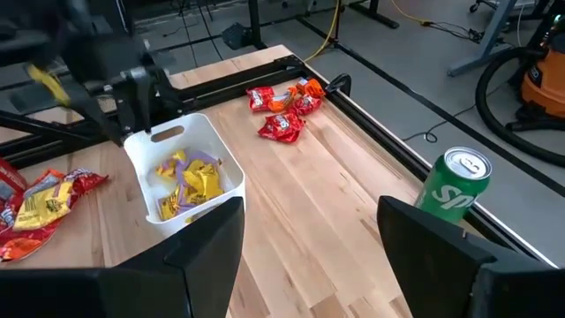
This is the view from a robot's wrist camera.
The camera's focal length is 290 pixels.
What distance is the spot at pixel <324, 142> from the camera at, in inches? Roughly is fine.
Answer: It's roughly 22 in from the lens.
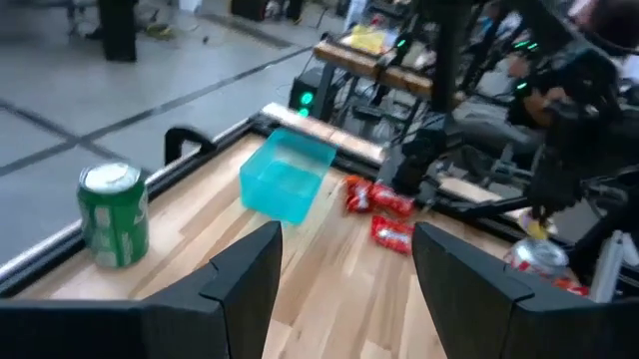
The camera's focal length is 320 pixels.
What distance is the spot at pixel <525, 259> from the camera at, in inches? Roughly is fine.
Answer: It's roughly 17 in from the lens.
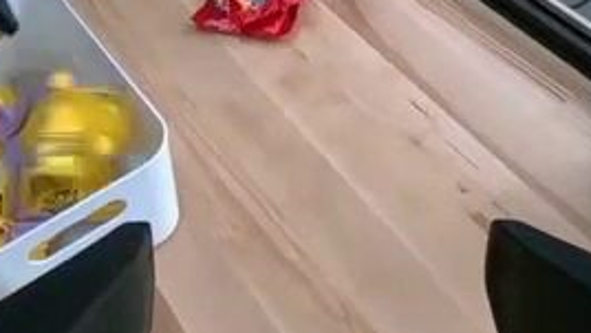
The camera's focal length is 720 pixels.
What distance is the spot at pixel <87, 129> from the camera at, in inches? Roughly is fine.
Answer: It's roughly 17 in from the lens.
